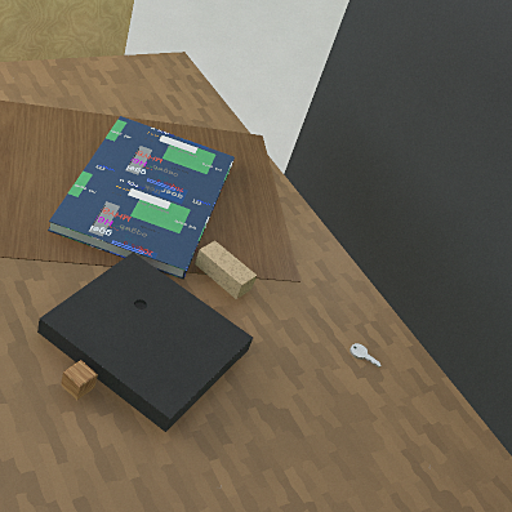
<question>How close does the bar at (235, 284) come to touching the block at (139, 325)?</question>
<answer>5.0 centimeters.</answer>
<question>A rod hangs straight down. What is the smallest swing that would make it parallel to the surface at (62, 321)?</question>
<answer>90 deg.</answer>
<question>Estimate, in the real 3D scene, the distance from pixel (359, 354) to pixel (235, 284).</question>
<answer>15.4 centimeters.</answer>
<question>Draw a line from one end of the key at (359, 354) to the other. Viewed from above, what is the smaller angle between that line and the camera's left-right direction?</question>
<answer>17 deg.</answer>
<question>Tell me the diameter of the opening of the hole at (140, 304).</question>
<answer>1.3 centimeters.</answer>
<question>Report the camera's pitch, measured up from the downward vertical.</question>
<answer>49 deg.</answer>
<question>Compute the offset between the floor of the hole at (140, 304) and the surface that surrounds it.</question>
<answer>0.5 centimeters.</answer>
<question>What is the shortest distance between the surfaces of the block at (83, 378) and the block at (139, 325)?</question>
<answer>0.7 centimeters.</answer>
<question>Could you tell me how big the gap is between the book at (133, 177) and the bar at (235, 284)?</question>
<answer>0.5 centimeters.</answer>
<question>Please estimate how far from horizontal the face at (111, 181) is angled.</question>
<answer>0 deg.</answer>
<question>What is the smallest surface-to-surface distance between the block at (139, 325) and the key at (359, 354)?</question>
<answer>11.8 centimeters.</answer>
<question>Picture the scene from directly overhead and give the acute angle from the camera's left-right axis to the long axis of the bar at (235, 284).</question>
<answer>41 deg.</answer>
